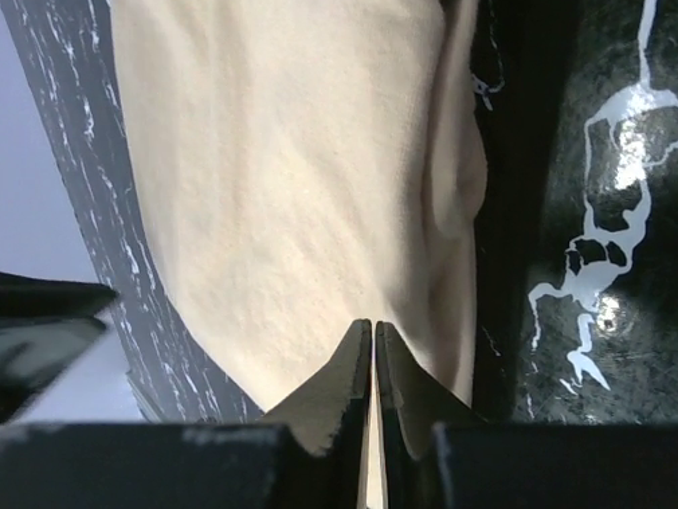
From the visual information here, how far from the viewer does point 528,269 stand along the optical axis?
14.5 cm

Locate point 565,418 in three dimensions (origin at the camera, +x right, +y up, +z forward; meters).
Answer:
(0.069, -0.050, 0.154)

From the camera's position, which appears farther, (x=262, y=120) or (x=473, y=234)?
(x=262, y=120)

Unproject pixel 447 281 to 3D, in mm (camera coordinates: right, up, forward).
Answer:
(31, -8, 147)

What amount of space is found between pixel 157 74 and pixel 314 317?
5.82 inches

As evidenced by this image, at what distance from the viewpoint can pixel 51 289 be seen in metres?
0.294

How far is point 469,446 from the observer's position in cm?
3.3

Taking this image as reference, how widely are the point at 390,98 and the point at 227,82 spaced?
0.341 feet

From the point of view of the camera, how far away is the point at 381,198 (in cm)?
13.4

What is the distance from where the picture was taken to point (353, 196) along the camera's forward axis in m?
0.146

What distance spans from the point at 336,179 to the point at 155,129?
0.161 m

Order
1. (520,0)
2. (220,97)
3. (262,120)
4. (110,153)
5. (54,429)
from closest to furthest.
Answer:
(54,429) → (520,0) → (262,120) → (220,97) → (110,153)

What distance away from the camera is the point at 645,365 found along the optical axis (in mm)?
126

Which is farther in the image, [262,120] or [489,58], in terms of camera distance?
[262,120]

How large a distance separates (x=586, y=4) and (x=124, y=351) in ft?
3.019

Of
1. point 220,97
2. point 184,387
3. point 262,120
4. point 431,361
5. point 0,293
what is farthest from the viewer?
point 184,387

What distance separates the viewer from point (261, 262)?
8.48 inches

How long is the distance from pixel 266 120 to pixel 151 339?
1.657ft

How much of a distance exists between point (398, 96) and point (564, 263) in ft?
0.204

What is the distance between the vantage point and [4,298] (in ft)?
0.963

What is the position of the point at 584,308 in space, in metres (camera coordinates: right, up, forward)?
(0.065, -0.014, 0.135)

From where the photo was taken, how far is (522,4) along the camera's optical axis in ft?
0.392
